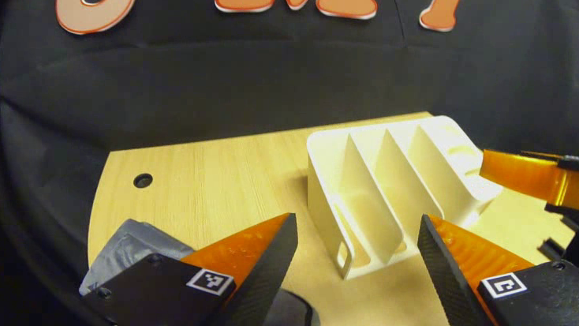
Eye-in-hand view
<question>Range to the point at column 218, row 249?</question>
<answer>4.4 inches</answer>
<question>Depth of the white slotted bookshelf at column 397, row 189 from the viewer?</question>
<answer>17.7 inches</answer>
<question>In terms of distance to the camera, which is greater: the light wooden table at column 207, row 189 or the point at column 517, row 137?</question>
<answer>the point at column 517, row 137</answer>
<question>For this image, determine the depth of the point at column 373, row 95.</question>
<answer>28.2 inches</answer>
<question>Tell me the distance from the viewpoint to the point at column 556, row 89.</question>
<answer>20.1 inches</answer>
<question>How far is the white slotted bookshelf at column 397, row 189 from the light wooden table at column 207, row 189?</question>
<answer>16.0 inches</answer>
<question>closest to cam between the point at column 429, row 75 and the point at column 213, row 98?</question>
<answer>the point at column 213, row 98</answer>
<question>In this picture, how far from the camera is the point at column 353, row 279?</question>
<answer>15.5 inches</answer>
